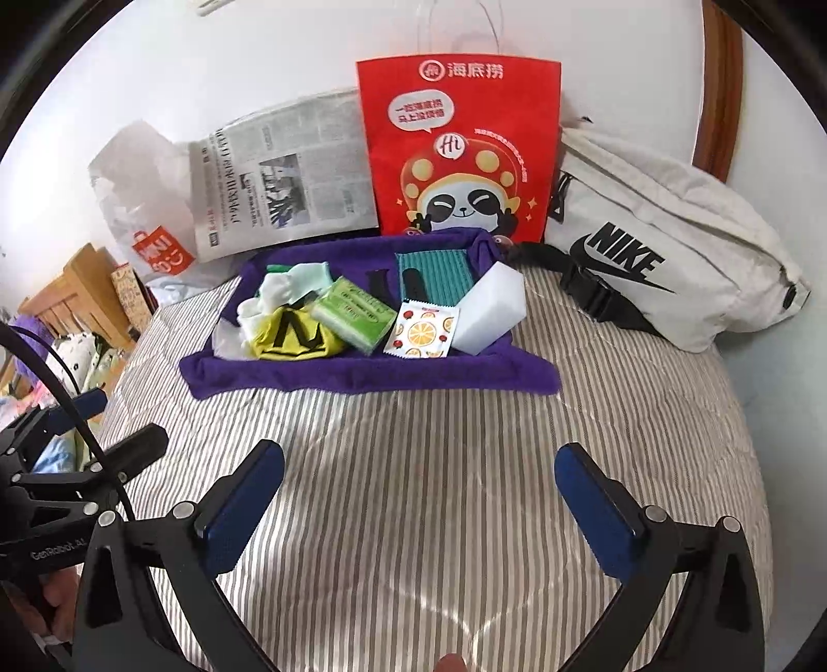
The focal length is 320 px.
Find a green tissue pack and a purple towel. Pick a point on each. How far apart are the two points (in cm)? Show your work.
Green tissue pack: pixel (356, 313), depth ≈ 30.7 cm
Purple towel: pixel (362, 380), depth ≈ 29.0 cm
Offset in the image plane ≈ 6.4 cm
Depth offset = 30.7 - 29.0 = 1.7 cm
Straight-line distance = sqrt(offset in the image plane^2 + depth offset^2) = sqrt(6.4^2 + 1.7^2) = 6.6 cm
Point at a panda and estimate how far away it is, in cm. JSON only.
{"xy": [461, 150], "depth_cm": 31.9}
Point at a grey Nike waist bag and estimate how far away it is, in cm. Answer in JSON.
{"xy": [668, 243], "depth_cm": 25.4}
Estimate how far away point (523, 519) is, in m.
0.216
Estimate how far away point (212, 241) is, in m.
0.353
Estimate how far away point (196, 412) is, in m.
0.299
